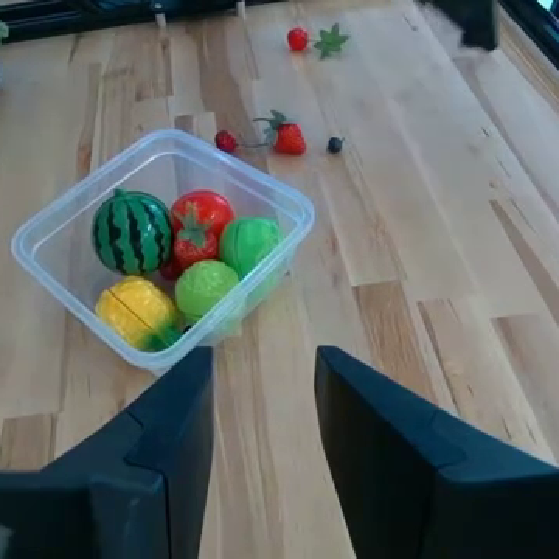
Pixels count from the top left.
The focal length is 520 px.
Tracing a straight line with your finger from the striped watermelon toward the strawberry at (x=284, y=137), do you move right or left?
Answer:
Right
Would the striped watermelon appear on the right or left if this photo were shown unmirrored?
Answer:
Left
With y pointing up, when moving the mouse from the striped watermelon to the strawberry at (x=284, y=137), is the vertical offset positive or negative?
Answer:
Positive
